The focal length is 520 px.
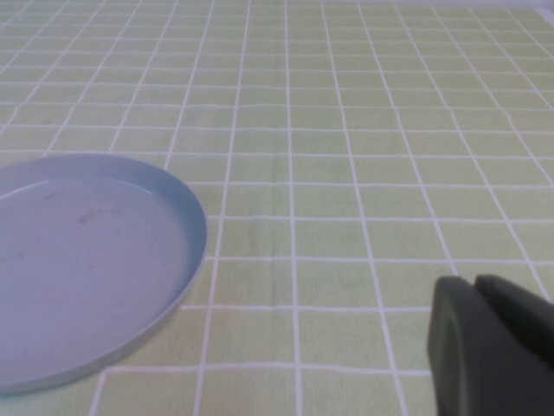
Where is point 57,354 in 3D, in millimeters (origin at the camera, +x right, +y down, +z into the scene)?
(-115, 72, 281)

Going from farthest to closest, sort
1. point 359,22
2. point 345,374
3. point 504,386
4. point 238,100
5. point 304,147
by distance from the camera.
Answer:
point 359,22 > point 238,100 > point 304,147 > point 345,374 > point 504,386

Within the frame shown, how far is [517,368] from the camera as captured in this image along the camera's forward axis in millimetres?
77

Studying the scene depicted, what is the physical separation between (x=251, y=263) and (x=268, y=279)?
0.018 metres

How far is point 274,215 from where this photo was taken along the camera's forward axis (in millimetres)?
374

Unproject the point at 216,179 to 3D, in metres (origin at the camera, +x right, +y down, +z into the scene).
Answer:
(-0.045, -0.031, 0.408)

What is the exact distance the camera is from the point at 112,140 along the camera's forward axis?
45.1cm

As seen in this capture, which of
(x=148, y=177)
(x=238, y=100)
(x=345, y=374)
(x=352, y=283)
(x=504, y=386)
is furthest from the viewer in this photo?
(x=238, y=100)

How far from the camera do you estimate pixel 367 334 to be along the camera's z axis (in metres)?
0.293

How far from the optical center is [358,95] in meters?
0.523

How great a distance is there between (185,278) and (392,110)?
0.280 meters

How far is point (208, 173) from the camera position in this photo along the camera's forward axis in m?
0.414

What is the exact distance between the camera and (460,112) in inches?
19.59

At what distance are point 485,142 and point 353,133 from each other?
112 mm

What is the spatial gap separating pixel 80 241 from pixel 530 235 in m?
0.302

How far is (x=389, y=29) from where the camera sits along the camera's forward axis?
666 mm

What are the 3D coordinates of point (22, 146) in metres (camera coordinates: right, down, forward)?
(-0.211, -0.061, 0.442)

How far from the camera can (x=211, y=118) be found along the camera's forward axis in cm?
48.4

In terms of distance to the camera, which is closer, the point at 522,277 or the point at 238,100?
the point at 522,277

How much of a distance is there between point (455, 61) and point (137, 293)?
1.478 feet

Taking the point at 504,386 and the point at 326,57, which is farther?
the point at 326,57

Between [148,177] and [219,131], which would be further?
[219,131]

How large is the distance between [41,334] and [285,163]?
0.221m
